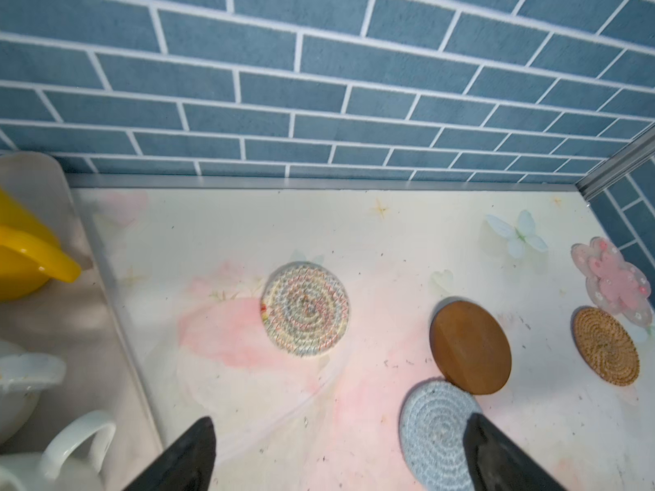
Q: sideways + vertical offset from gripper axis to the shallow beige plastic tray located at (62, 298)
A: You'd move 26.7 cm to the left and 5.8 cm down.
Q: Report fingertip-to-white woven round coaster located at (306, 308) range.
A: approx 23.3 cm
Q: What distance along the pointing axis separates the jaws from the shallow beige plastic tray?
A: 16.9 cm or so.
